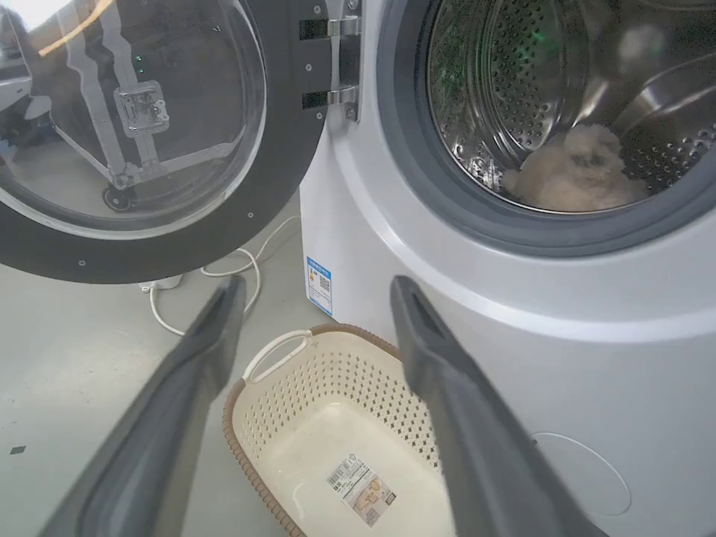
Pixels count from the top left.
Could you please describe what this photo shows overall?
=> A front-loading washing machine stands open, with a fluffy, pale item inside its metal drum. A cream basket with a brown rim sits on the grey floor in front of it. Two dark, blurry gripper fingers reach in from the bottom of the view.
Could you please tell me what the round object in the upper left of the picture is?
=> It is the open door of the washing machine, with a clear window and a dark rim.
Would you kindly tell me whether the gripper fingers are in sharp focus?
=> No, the gripper fingers look blurry, while the things behind them are clearer.
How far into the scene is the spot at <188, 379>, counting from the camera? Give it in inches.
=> Approximately 2.8 inches
